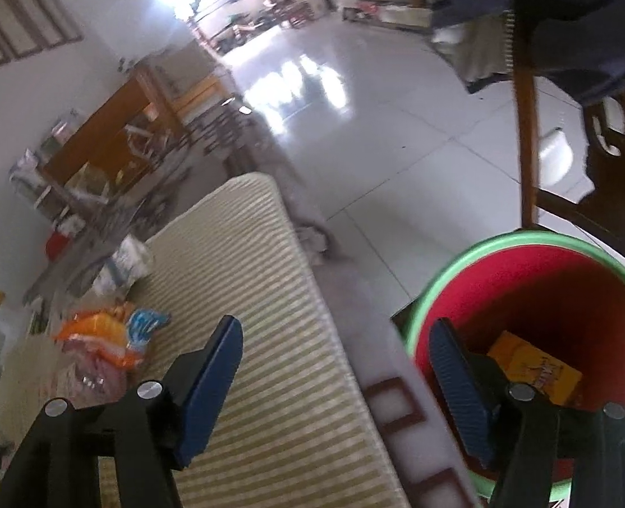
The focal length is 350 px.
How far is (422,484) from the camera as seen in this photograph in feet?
0.523

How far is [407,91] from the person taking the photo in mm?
1836

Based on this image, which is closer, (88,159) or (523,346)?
(523,346)

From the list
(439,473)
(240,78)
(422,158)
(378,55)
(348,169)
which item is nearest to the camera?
(439,473)

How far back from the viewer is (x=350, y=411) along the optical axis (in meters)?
0.206

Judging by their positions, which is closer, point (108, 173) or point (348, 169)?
point (108, 173)

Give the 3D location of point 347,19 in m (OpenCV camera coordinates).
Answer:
(0.360, -2.646, 3.249)

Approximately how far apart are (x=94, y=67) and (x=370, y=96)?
7.859 feet

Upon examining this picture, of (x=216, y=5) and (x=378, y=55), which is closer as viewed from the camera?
(x=378, y=55)

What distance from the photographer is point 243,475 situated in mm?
212

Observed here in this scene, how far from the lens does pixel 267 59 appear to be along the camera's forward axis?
3606 millimetres

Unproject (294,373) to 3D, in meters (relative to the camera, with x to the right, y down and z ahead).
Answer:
(-0.014, 0.088, 0.244)

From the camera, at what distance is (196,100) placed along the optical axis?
1.958 meters

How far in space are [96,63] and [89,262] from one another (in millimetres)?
2864

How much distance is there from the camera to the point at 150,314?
0.322 metres

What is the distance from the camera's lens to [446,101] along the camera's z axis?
1.607 m

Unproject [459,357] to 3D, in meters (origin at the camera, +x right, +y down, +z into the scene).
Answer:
(0.041, 0.030, 0.088)

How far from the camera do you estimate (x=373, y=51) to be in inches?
95.36

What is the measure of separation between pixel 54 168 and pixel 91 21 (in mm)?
3055

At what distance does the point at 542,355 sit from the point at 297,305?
32.2 centimetres

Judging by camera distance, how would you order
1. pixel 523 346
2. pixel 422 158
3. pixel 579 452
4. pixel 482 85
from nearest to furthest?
pixel 579 452, pixel 523 346, pixel 482 85, pixel 422 158

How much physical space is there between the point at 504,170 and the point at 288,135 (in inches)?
55.63

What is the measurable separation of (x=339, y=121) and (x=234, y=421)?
6.448 ft
